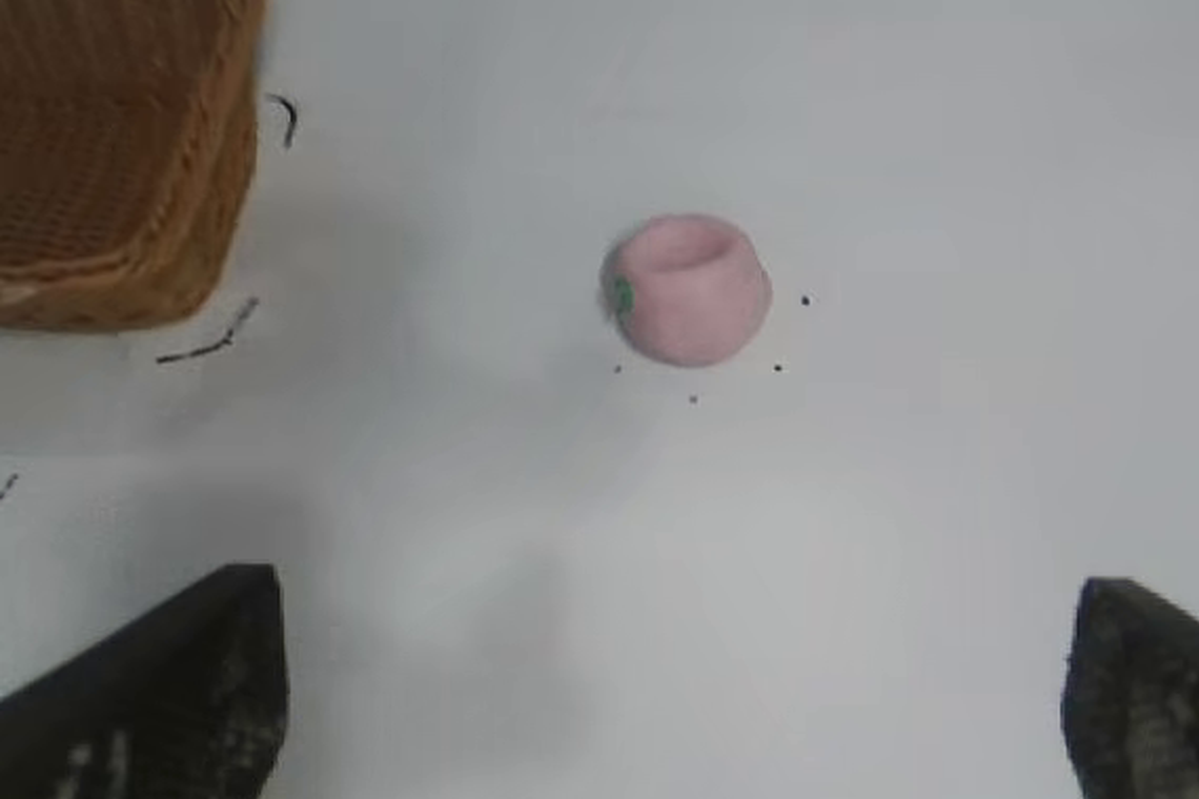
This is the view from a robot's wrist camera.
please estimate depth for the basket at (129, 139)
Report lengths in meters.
Roughly 0.493 m.
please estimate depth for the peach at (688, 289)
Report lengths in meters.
Roughly 0.401 m.
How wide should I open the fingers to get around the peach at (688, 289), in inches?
Roughly 2.5 in.
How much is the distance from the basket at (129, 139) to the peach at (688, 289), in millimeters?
Roughly 279 mm.
